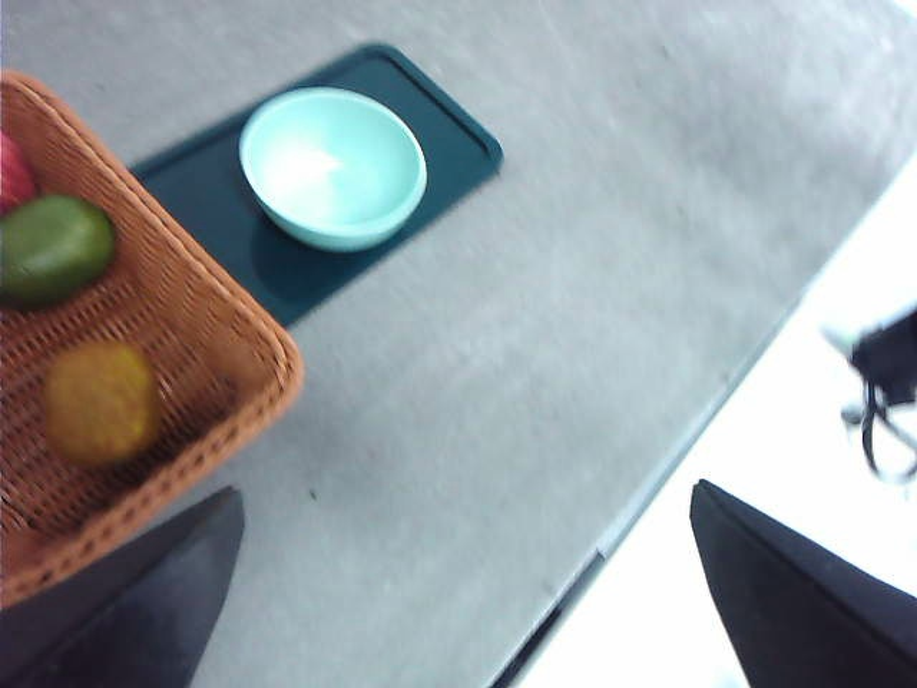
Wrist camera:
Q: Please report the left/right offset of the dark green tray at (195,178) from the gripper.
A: Just about 20.0 cm left.
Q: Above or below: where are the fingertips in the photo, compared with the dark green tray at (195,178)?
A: The fingertips appear below the dark green tray at (195,178) in the photo.
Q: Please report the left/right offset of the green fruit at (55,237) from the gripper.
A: Just about 23.6 cm left.
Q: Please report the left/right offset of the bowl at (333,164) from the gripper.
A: Just about 10.5 cm left.
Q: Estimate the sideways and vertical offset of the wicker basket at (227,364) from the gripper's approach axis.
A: It's 15.0 cm left and 8.1 cm down.
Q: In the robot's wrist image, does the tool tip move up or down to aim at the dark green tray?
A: Move the hand up.
